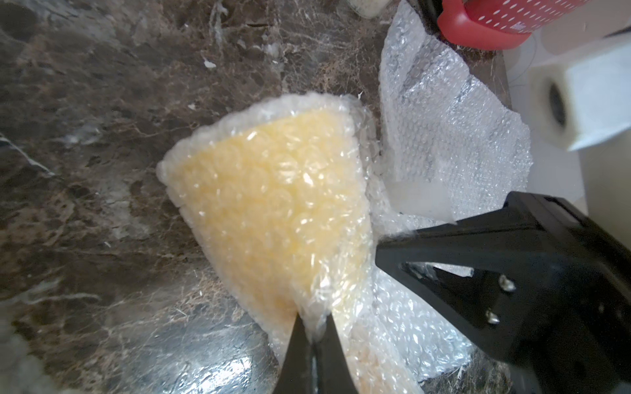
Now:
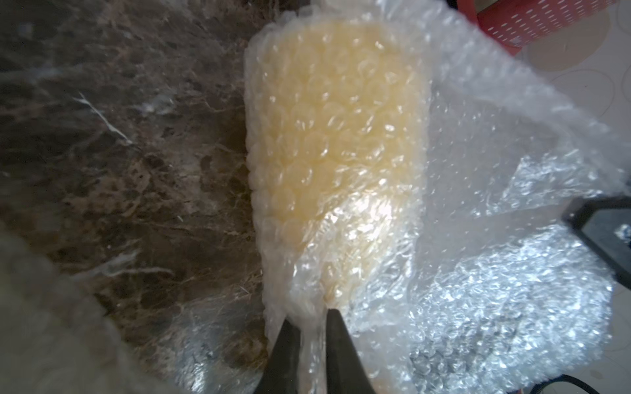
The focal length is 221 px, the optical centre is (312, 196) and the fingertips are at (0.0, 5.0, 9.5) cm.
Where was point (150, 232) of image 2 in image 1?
[74, 260]
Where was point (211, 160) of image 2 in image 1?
[142, 184]
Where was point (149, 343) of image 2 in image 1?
[72, 368]
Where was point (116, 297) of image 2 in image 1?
[37, 324]
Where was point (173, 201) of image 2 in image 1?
[100, 227]
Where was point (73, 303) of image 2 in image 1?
out of view
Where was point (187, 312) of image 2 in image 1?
[115, 336]
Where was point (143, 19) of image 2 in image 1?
[65, 54]
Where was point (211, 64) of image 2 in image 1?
[142, 90]
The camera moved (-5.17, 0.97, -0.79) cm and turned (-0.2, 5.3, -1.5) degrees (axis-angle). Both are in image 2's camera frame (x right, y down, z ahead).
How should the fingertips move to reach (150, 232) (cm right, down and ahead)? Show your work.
In image 1: (74, 260)
Lens distortion: small
Without the rotation = (74, 260) rotated by (0.2, -5.3, 1.5) degrees = (23, 259)
Disparity in x = 23 - 150 = -127 px
Pixels from centre = 23 - 312 = -289 px
Depth = (focal length · move right - pixels from centre · move ahead) / disparity = (221 · (-5.17) - (-289) · (-0.79)) / (-127) = (-1142.57 - 228.31) / (-127) = -1370.88 / (-127) = 10.8 cm
Right of the camera = (x - centre x) · depth / focal length = (150 - 312) · 10.8 / 221 = -7.9 cm
Down from the camera = (y - centre y) · depth / focal length = (232 - 196) · 10.8 / 221 = 1.8 cm
Offset = (right, down, depth) - fingertips = (-7.9, 1.8, 10.8) - (0.0, 5.0, 9.5) = (-7.9, -3.2, 1.3) cm
Between the fingers? no
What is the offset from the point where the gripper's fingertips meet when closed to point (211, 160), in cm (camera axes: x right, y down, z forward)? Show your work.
In image 1: (142, 184)
Lens distortion: small
Without the rotation = (142, 184) rotated by (0.2, -5.3, 1.5) degrees = (107, 177)
Disparity in x = 107 - 211 = -104 px
Pixels from centre = 107 - 312 = -205 px
Depth = (focal length · move right - pixels from centre · move ahead) / disparity = (221 · (-5.17) - (-205) · (-0.79)) / (-104) = (-1142.57 - 161.95) / (-104) = -1304.52 / (-104) = 12.5 cm
Right of the camera = (x - centre x) · depth / focal length = (211 - 312) · 12.5 / 221 = -5.7 cm
Down from the camera = (y - centre y) · depth / focal length = (160 - 196) · 12.5 / 221 = -2.0 cm
Offset = (right, down, depth) - fingertips = (-5.7, -2.0, 12.5) - (0.0, 5.0, 9.5) = (-5.7, -7.0, 3.0) cm
Between the fingers? no
